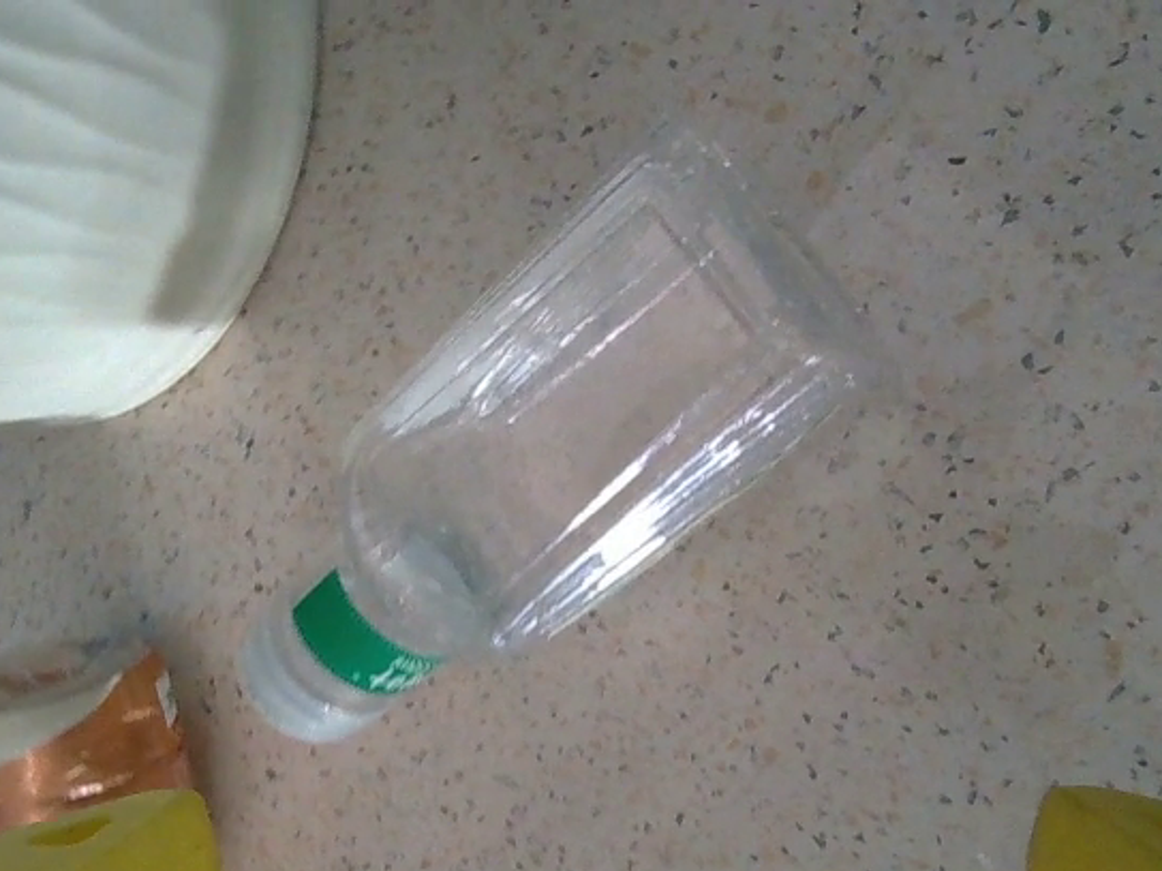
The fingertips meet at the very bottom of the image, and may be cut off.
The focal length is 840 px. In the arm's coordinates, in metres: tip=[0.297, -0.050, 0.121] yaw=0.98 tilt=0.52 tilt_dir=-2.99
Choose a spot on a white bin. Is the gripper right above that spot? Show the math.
White bin: pixel (93, 193)
Spot straight below the gripper: (790, 631)
Offset right in the image ≈ -0.133 m
Offset up in the image ≈ 0.098 m
Image right, in the arm's axes = (cos(yaw), sin(yaw)) = (cos(0.98), sin(0.98)) = (0.557, 0.830)
Image up, in the arm's axes = (-sin(yaw), cos(yaw)) = (-0.830, 0.557)
Move = offset right × image right + offset up × image up = -0.133 × (0.557, 0.830) + 0.098 × (-0.830, 0.557) = (-0.155, -0.056) m
Target = tip + move = (0.297, -0.050) + (-0.155, -0.056) = (0.142, -0.106) m
Length of the move = √((-0.155)² + (-0.056)²) = 0.165 m
Lined up (within 0.02 m)? 0.165 ≥ 0.02, so no
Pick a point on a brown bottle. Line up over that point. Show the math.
Brown bottle: pixel (60, 739)
Spot straight below the gripper: (790, 631)
Offset right in the image ≈ -0.174 m
Offset up in the image ≈ -0.028 m
Image right, in the arm's axes = (cos(yaw), sin(yaw)) = (cos(0.98), sin(0.98)) = (0.557, 0.830)
Image up, in the arm's axes = (-sin(yaw), cos(yaw)) = (-0.830, 0.557)
Move = offset right × image right + offset up × image up = -0.174 × (0.557, 0.830) + (-0.028) × (-0.830, 0.557) = (-0.074, -0.160) m
Target = tip + move = (0.297, -0.050) + (-0.074, -0.160) = (0.223, -0.210) m
Length of the move = √((-0.074)² + (-0.160)²) = 0.176 m
Lined up before the move (within 0.02 m)? 0.176 ≥ 0.02, so no
